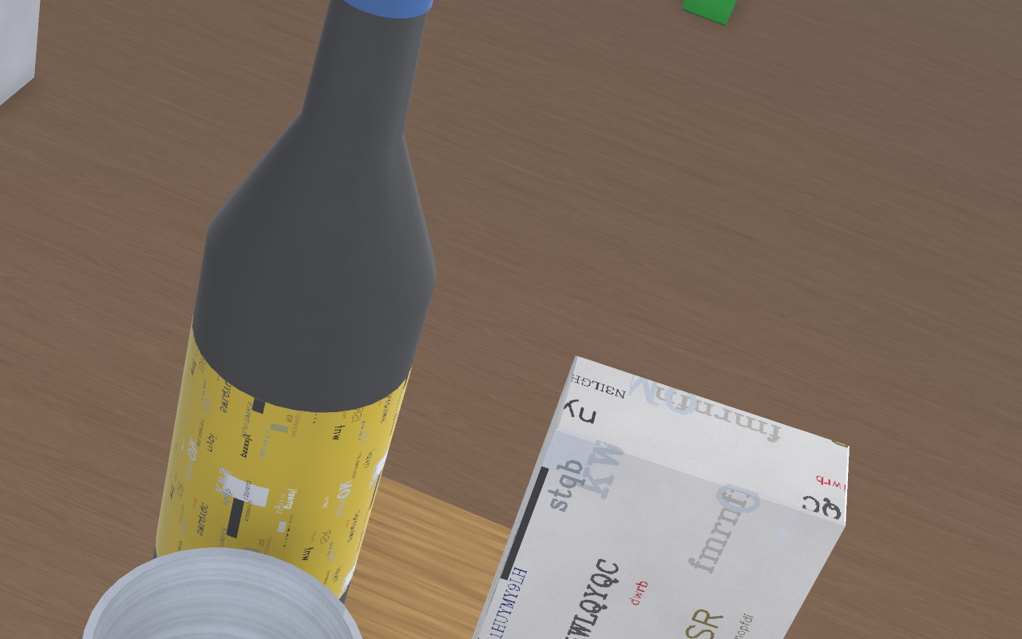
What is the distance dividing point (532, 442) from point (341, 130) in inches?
60.25

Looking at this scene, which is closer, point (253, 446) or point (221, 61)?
point (253, 446)

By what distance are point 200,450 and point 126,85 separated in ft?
6.262

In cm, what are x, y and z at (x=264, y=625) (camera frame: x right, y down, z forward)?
(-8.5, 10.5, 55.8)

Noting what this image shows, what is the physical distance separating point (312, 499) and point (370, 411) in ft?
0.133

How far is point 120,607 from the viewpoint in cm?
52.6

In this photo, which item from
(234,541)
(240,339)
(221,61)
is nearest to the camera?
(240,339)

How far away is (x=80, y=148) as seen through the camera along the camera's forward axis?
2223 mm

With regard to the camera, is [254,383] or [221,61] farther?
[221,61]

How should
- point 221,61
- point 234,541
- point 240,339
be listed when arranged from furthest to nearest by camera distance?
point 221,61 > point 234,541 > point 240,339

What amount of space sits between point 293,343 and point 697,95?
2.322 metres

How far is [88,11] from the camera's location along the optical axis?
249.0cm

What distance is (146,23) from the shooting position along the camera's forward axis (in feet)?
8.218

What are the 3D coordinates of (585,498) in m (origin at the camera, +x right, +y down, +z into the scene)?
(0.024, 0.056, 0.512)

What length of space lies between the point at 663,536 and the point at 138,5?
7.196 ft

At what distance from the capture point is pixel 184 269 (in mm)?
2083

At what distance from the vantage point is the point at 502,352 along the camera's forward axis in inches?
83.27

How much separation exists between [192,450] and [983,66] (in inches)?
111.02

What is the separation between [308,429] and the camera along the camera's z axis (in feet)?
1.742

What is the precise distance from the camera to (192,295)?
2.048 metres

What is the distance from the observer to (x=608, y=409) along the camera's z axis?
51.0 centimetres

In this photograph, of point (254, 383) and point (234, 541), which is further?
point (234, 541)

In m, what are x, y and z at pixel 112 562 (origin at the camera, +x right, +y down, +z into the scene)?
(-0.415, 0.254, 1.696)
